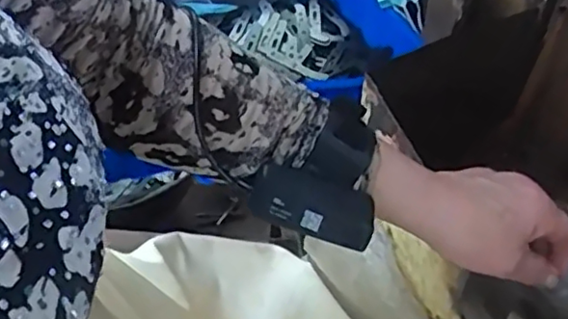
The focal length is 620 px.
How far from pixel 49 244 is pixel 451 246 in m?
0.284

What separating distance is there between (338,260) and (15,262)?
1.511 ft

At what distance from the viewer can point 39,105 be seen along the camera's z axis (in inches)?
8.05

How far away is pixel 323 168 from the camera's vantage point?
1.226 feet

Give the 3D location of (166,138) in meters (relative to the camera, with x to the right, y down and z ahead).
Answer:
(-0.067, -0.012, 0.356)

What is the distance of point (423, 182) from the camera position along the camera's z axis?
39.8 cm

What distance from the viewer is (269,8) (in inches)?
35.69

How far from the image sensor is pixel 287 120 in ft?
1.190

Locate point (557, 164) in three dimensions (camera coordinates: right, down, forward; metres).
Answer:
(0.310, 0.006, 0.689)

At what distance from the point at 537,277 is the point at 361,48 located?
542mm

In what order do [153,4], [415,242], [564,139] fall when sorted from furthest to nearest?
[564,139]
[415,242]
[153,4]

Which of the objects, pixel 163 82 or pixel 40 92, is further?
pixel 163 82

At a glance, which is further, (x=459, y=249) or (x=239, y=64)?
(x=459, y=249)

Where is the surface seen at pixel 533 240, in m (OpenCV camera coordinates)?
(0.168, 0.055, 0.412)

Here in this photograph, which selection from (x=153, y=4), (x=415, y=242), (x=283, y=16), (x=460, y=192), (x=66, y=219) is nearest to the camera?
(x=66, y=219)

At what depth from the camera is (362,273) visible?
1.891 ft

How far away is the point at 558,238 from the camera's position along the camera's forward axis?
0.424 metres

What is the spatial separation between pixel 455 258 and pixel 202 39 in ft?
0.707

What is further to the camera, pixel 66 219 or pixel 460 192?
pixel 460 192

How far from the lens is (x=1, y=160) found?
18.6cm

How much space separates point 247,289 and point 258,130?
0.347 metres

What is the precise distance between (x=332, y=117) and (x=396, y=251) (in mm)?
227

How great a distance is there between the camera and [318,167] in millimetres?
374
